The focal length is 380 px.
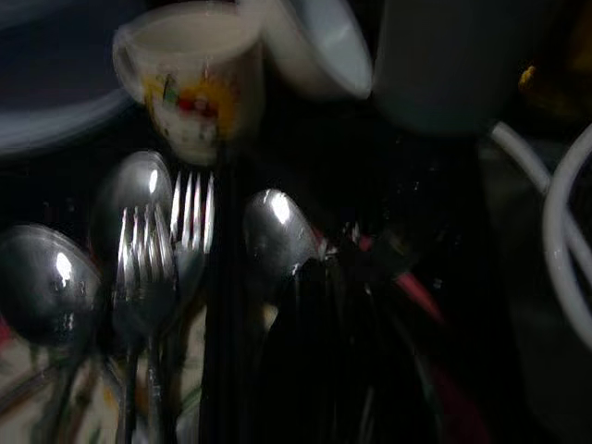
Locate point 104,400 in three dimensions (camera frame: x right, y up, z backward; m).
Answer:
(-0.078, -0.072, -0.149)

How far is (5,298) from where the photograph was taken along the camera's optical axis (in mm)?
176

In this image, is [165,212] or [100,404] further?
[165,212]

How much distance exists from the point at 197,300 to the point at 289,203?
0.068m

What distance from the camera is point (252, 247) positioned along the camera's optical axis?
0.145 meters

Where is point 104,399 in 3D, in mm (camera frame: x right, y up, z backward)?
(-78, -71, -150)

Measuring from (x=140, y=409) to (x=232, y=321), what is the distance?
0.067m

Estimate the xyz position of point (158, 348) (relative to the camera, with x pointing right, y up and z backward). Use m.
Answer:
(-0.060, -0.055, -0.161)

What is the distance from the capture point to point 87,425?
0.144m

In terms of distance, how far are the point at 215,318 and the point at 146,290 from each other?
0.234 feet

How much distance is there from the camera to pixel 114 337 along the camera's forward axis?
0.164 metres

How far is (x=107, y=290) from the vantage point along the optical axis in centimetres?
17.6

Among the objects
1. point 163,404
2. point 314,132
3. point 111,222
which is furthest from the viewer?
point 314,132

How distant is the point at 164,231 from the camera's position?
0.195 meters

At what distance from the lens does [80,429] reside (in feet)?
0.468

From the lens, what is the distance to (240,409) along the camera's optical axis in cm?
9.3

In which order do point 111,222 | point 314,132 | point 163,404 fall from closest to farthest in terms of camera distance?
point 163,404
point 111,222
point 314,132

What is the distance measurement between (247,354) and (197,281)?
3.20 inches

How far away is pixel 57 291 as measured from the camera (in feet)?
0.584

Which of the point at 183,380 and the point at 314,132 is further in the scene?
the point at 314,132

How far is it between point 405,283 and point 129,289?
12.4 centimetres

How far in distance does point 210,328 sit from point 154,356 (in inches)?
2.32

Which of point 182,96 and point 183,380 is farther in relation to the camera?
point 182,96
